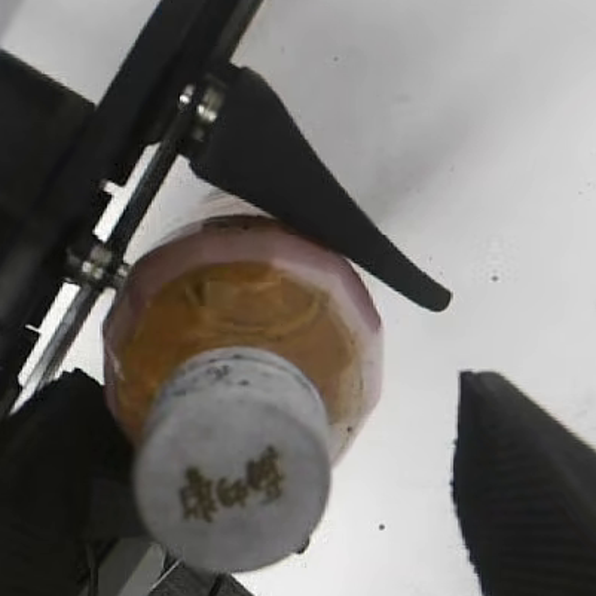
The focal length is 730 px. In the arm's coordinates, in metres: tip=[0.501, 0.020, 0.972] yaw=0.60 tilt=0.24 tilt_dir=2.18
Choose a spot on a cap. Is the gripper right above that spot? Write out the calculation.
Cap: pixel (234, 461)
Spot straight below the gripper: (277, 431)
Offset right in the picture ≈ -0.006 m
Offset up in the picture ≈ 0.004 m
Picture right, in the arm's axes = (cos(yaw), sin(yaw)) = (cos(0.60), sin(0.60)) = (0.825, 0.565)
Picture up, in the arm's axes = (-sin(yaw), cos(yaw)) = (-0.565, 0.825)
Move = offset right * picture right + offset up * picture up = -0.006 * (0.825, 0.565) + 0.004 * (-0.565, 0.825) = (-0.007, 0.000) m
New position = tip + move = (0.501, 0.020) + (-0.007, 0.000) = (0.494, 0.020) m
Distance to move = sqrt((-0.007)^2 + 0.000^2) = 0.007 m
Lined up (within 0.02 m)? 0.007 < 0.02, so yes
